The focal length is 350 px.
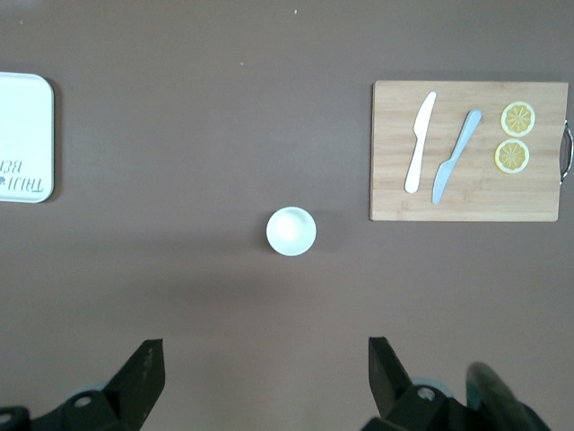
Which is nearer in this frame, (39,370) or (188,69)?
(188,69)

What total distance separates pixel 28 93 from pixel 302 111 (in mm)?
477

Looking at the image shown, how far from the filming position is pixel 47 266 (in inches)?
24.75

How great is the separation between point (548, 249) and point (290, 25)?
1.997 ft

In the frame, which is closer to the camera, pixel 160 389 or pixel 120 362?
pixel 160 389

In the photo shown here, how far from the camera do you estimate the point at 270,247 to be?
625 millimetres

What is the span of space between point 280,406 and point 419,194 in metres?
0.468

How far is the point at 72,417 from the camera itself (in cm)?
9.7

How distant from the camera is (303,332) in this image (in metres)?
0.639

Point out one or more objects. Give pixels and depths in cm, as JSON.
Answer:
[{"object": "board", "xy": [468, 150], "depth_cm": 59.9}, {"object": "cup", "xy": [291, 232], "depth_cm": 60.0}]

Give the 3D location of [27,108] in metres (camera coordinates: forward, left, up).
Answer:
(0.599, 0.456, 0.189)

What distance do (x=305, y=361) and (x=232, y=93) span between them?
0.501m

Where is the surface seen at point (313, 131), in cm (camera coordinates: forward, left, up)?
(60.7, -4.3, 14.9)

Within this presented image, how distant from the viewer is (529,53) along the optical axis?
594mm

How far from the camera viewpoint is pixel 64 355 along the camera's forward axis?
0.643m

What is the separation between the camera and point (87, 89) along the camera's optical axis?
1.971 ft

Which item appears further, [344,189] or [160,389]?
[344,189]

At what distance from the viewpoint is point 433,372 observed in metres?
0.645
